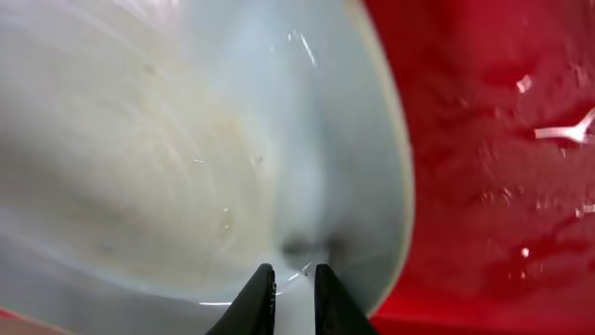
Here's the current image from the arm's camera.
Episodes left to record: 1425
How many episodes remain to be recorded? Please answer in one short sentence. There are 1425 episodes left to record.
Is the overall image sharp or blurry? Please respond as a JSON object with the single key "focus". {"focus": "blurry"}
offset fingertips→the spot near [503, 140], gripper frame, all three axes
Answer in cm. right by 4.8 cm, up by 4.8 cm, back by 0.7 cm
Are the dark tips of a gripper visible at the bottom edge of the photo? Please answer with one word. Yes
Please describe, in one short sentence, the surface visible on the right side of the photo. The surface is red and glossy, with bright reflections on it.
